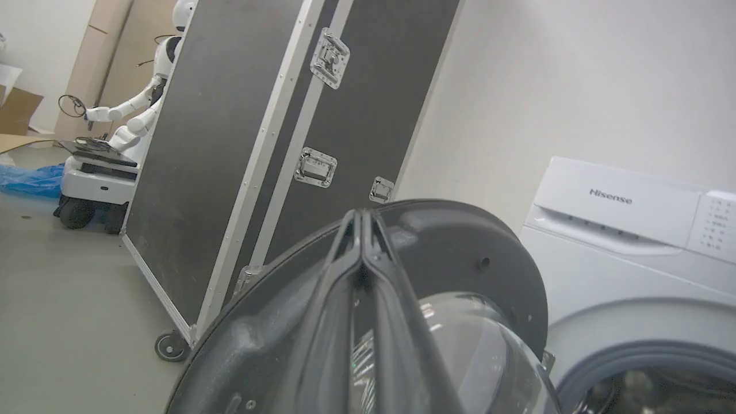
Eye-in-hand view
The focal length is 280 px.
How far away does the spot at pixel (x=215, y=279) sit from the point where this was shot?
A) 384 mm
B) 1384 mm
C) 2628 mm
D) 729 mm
D
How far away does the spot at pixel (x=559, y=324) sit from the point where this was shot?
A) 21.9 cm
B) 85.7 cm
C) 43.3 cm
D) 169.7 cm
C
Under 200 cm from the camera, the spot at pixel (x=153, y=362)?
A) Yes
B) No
A
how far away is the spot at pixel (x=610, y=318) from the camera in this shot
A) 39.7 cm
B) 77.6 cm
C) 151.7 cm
A
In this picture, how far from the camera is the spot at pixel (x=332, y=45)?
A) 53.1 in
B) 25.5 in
B
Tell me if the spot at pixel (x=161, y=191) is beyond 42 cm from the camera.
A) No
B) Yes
B
